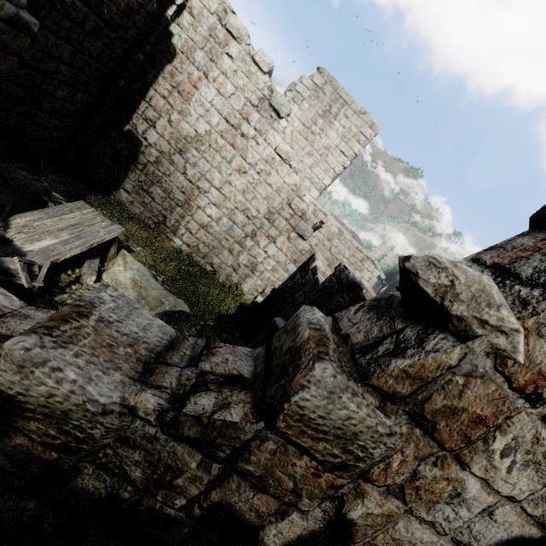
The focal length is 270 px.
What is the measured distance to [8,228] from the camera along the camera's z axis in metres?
5.21

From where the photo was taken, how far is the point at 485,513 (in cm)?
173

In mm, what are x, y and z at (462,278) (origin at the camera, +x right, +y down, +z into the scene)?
(1007, 29, 1448)

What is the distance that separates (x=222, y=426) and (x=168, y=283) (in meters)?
7.27

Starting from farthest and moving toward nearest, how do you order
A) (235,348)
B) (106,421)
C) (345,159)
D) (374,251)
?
1. (374,251)
2. (345,159)
3. (235,348)
4. (106,421)

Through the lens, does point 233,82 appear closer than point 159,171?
Yes

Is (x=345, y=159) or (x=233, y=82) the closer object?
(x=233, y=82)

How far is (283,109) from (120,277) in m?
7.30

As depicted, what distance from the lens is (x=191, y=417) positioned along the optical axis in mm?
1443

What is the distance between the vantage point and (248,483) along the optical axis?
1609mm

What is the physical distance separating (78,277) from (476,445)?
6.89 meters

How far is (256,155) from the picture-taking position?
9.57 m

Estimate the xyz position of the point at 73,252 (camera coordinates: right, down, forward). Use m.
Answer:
(-3.93, -0.40, 5.39)

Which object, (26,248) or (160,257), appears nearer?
(26,248)

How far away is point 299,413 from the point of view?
1402mm

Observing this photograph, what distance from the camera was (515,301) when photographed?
1404mm

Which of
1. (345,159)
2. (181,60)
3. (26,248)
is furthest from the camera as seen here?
(345,159)

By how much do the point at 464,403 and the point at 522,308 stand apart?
1.86ft

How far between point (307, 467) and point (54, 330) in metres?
1.59

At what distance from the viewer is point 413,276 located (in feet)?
5.17

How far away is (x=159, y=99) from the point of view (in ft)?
29.7

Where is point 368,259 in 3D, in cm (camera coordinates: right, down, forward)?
(551, -77, 1581)

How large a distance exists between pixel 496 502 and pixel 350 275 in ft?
14.5
